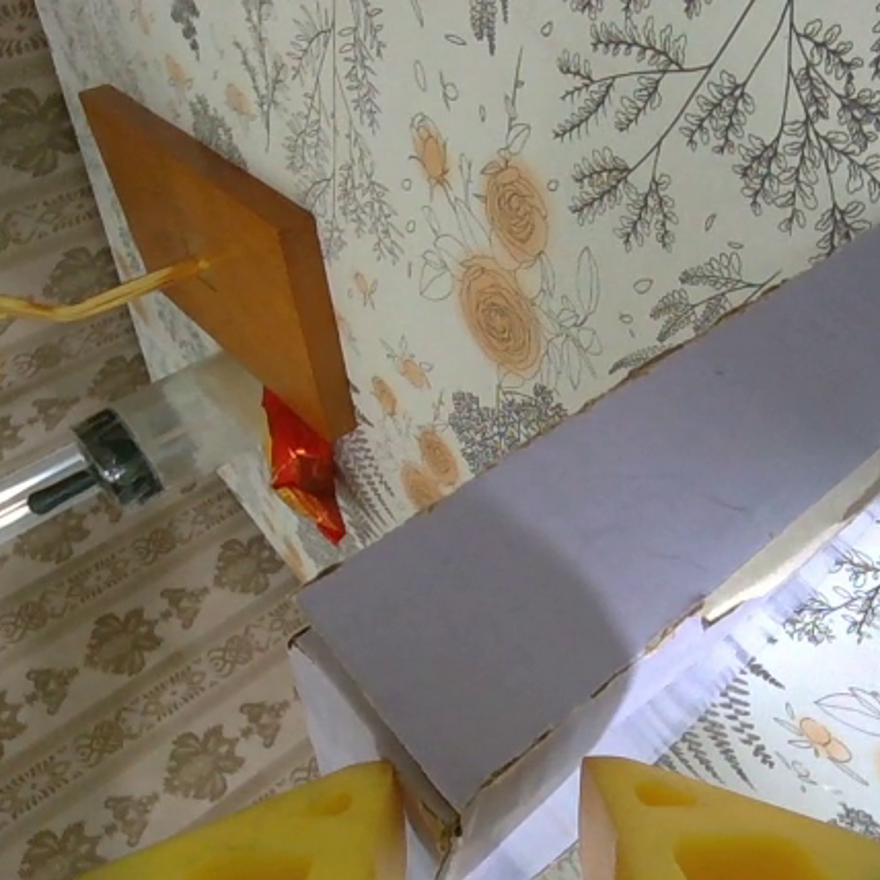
Q: need to line up on the wooden board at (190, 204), how much each way
A: In its own frame, the gripper should go toward the wooden board by 14.2 cm to the left and 3.5 cm up.
Q: left or right for the red wrapper at (301, 457)
A: To bring the tool in line with the red wrapper at (301, 457), nudge it left.
Q: How much do I need to move up or down, in my own frame, to center the gripper on the box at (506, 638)?
A: For the arm to point straight at the box, its up/down shift in the gripper's own frame is 1.6 cm up.
Q: In the approach direction, what's the distance between the fingertips and the wooden board?
A: The wooden board lies ahead of the gripper tips, along the gripper axis, by 34.1 cm.
